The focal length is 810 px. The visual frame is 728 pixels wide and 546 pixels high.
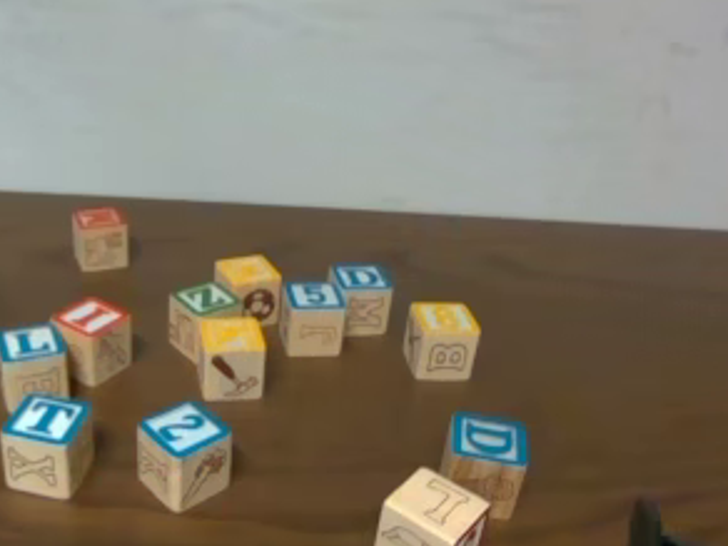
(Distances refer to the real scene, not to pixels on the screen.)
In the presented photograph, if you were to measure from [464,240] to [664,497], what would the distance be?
26.1cm

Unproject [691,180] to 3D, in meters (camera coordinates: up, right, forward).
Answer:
(0.066, 0.235, 0.651)

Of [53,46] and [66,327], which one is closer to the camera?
[66,327]

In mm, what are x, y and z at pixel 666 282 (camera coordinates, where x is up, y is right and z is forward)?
(-8, 196, 579)

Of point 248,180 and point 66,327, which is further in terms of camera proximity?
point 248,180

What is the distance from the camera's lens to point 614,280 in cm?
57.4

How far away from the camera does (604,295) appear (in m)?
0.553

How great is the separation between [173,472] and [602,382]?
24.9 cm

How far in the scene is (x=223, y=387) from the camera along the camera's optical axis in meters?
0.393

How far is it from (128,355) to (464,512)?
0.195 meters

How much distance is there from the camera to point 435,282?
538 mm

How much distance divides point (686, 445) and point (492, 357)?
10.3 centimetres

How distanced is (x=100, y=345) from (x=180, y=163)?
0.798ft

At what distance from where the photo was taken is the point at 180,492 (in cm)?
31.8

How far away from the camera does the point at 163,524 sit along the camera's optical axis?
0.317m

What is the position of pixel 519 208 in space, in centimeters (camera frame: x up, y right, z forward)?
(4.8, 11.3, 64.6)

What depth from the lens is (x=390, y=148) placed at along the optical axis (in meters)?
0.612

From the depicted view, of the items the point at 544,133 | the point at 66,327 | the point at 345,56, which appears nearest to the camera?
the point at 66,327

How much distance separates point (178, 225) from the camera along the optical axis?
0.570m

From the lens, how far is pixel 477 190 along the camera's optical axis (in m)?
0.636

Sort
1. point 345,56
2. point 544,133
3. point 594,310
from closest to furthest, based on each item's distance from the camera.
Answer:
point 594,310
point 345,56
point 544,133

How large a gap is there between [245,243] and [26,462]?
27.3 cm
